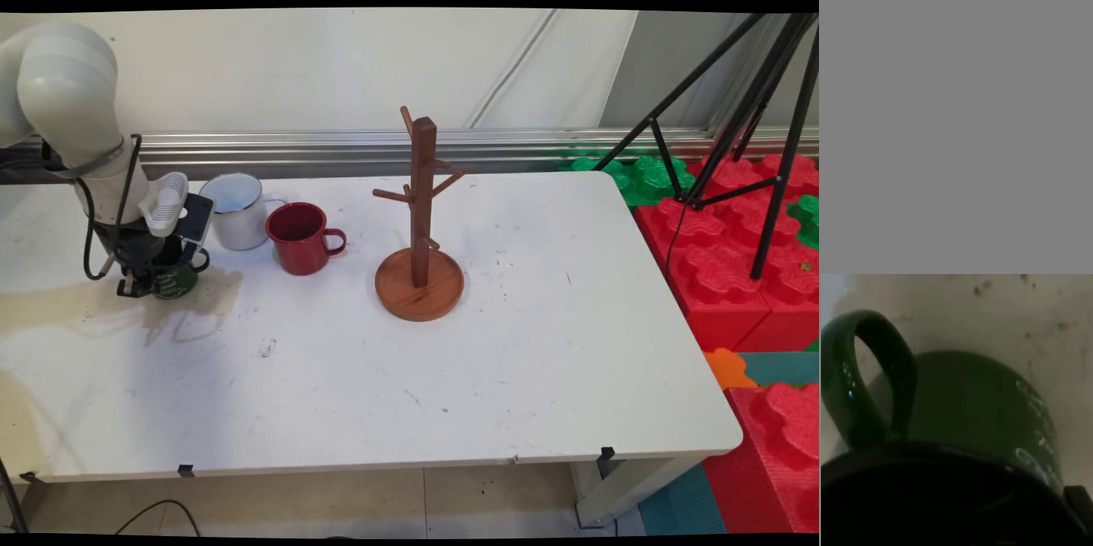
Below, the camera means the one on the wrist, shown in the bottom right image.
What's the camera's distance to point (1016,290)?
20 centimeters.
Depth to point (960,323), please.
21 centimeters.
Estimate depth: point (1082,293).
20 centimeters.
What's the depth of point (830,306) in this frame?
21 centimeters.
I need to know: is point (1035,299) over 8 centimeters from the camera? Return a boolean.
True
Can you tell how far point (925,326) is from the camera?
21 centimeters.
